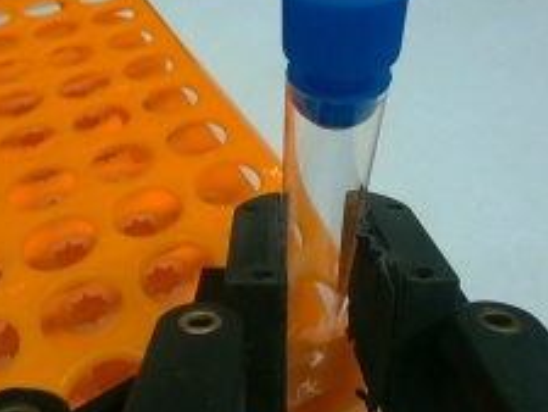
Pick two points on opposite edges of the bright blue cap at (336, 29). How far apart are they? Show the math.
Physical size: about 1.2 cm
Edge pixels: (283, 29), (403, 29)
Apparent size = 403 - 283 = 120 px
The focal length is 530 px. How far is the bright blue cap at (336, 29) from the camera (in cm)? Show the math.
Distance from the camera = focal length * physical size / apparent size = 530 * 1.2 / 120 = 5.3 cm
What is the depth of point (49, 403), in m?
0.061
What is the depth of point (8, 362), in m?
0.111
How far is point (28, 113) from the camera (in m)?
0.172
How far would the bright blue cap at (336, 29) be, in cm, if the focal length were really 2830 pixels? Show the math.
Distance from the camera = focal length * physical size / apparent size = 2830 * 1.2 / 120 = 28.3 cm
